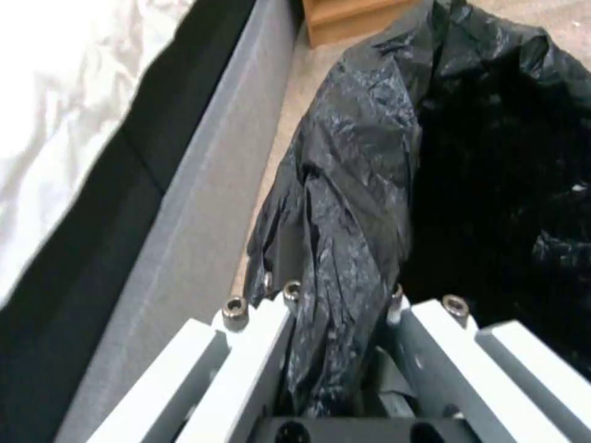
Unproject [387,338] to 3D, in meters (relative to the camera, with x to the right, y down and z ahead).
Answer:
(0.030, 0.028, 0.096)

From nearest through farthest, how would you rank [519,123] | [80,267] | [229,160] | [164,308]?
1. [519,123]
2. [80,267]
3. [164,308]
4. [229,160]

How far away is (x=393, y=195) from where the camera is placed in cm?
10.4

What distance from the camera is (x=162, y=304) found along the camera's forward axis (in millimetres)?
403

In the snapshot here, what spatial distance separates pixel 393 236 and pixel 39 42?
0.303 meters

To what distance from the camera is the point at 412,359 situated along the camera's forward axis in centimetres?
8.8

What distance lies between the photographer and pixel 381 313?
89 mm

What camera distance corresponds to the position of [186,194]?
0.467m

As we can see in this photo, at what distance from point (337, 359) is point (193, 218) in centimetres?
42.1

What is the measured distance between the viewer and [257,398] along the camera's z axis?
2.82 inches

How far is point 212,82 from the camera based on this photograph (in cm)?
59.2

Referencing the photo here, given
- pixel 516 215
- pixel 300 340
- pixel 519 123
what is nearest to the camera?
pixel 300 340

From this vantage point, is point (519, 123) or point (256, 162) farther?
point (256, 162)

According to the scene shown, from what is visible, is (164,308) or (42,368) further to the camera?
(164,308)

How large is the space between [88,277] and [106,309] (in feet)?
0.124

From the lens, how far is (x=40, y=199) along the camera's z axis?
0.252 meters

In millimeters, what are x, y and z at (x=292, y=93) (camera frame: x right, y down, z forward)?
(-5, -279, 874)

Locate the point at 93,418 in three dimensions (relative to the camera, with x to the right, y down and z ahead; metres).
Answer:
(-0.210, 0.156, 0.313)

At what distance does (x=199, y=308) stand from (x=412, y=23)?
0.434 metres

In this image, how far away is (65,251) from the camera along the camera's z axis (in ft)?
1.027

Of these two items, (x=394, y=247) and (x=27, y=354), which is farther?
(x=27, y=354)

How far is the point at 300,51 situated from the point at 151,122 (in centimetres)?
67.6

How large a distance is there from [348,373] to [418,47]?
0.107 metres
